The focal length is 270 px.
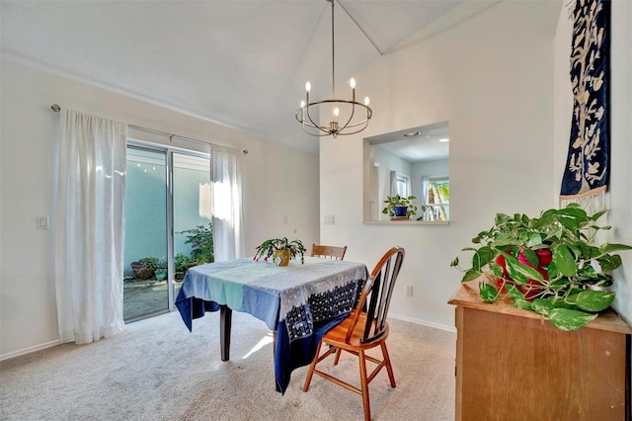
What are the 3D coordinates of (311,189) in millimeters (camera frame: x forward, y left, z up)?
(5293, 86, 409)

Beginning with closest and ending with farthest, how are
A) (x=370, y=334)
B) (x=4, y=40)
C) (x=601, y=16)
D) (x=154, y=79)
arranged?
(x=601, y=16) < (x=370, y=334) < (x=4, y=40) < (x=154, y=79)

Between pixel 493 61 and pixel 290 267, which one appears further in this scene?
pixel 493 61

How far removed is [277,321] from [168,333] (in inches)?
70.0

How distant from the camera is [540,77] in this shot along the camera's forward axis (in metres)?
2.30

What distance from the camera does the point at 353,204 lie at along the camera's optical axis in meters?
3.38

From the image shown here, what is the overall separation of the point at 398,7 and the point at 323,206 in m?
2.23

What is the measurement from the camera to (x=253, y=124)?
12.9ft

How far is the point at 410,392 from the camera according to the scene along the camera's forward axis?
5.76ft

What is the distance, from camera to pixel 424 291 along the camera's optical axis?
2906 millimetres

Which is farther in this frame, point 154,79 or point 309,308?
point 154,79

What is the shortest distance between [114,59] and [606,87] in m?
3.27

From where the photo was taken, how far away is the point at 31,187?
90.1 inches

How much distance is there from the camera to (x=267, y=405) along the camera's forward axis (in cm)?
164

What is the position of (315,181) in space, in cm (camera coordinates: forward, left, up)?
(538, 1, 57)

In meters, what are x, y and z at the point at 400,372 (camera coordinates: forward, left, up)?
(1.99, -0.61, -1.17)

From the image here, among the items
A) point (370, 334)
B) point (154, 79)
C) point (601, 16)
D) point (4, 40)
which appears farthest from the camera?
point (154, 79)

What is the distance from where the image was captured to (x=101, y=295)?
102 inches

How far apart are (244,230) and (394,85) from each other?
2.66 meters

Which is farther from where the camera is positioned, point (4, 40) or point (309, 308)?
point (4, 40)

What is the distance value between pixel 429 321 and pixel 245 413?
2.05m

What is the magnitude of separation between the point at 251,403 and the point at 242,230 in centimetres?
242

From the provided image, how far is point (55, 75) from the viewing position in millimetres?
2395
